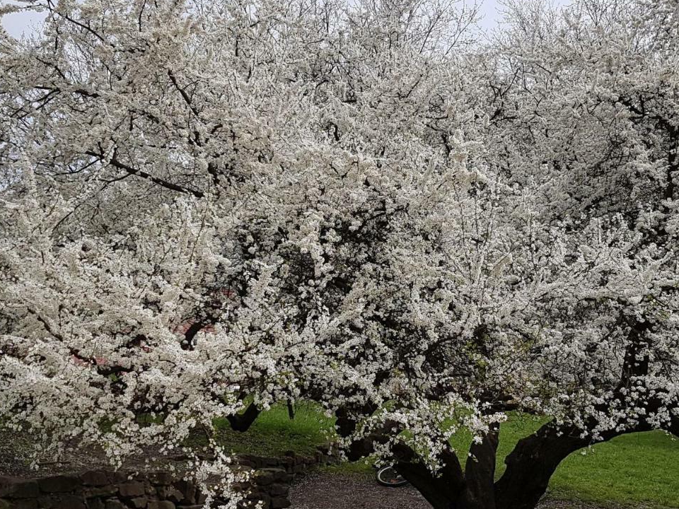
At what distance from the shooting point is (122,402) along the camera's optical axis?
18.5 ft

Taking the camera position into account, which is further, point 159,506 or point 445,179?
point 159,506

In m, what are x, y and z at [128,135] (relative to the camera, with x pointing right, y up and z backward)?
(-2.17, 1.22, -7.83)

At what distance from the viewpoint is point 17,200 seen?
7.66 metres

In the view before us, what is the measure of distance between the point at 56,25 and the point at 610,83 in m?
6.10

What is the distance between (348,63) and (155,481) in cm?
643

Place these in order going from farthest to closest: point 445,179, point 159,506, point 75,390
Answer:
point 159,506 → point 445,179 → point 75,390

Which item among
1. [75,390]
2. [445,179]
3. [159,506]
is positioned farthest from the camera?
[159,506]

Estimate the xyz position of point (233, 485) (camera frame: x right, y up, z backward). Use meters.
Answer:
(-1.17, -2.54, -8.39)

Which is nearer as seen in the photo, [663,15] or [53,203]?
[53,203]

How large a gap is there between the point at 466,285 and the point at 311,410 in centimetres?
239

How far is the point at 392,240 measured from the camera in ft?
22.9

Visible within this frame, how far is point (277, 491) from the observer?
9457mm

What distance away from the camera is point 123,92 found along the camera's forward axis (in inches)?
301

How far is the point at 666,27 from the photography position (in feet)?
31.8

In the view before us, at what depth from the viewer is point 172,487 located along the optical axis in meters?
8.55

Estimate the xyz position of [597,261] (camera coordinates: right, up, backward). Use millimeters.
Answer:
(2296, -60, -6815)

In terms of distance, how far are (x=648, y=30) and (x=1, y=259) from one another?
8936mm

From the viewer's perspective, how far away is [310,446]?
1579 centimetres

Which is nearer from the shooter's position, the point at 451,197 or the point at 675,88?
the point at 451,197

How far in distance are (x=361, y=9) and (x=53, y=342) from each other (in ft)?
33.3

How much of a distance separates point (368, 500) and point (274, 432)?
5005mm

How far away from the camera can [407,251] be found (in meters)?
6.71
